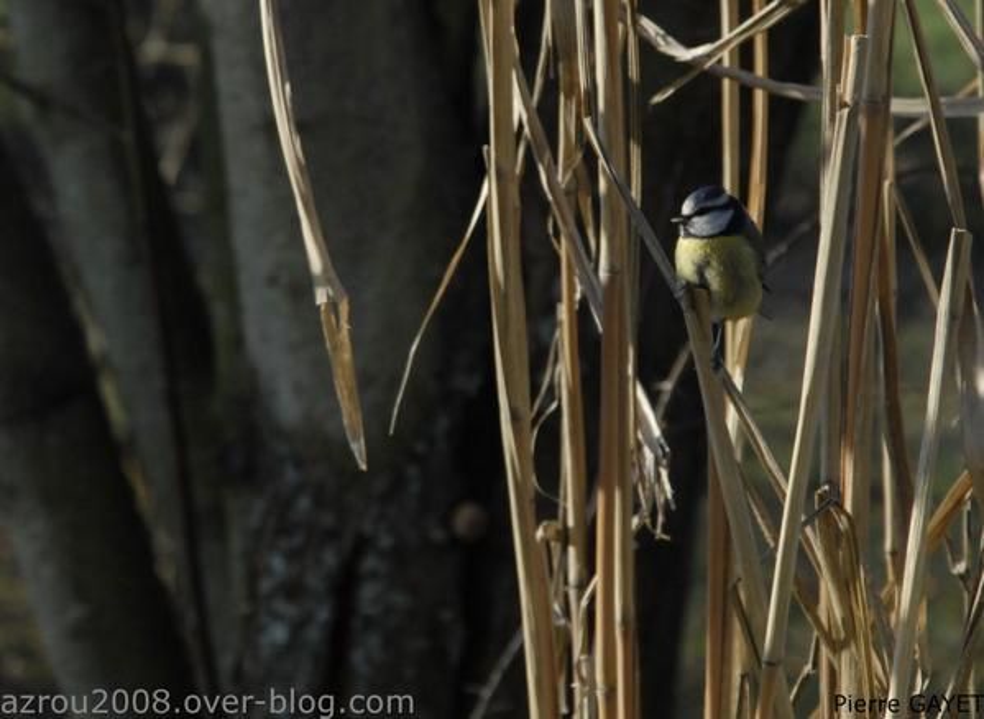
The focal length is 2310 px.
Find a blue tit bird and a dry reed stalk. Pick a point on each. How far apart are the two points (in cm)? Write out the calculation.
Blue tit bird: at (721, 255), depth ≈ 118.4 cm
Dry reed stalk: at (925, 465), depth ≈ 106.2 cm
Offset in the image plane ≈ 13.1 cm
Depth offset = 118.4 − 106.2 = 12.2 cm
Straight-line distance = √(offset in the image plane² + depth offset²) = √(13.1² + 12.2²) = 17.9 cm
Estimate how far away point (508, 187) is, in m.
1.08
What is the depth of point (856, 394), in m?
1.09
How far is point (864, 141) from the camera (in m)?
1.04
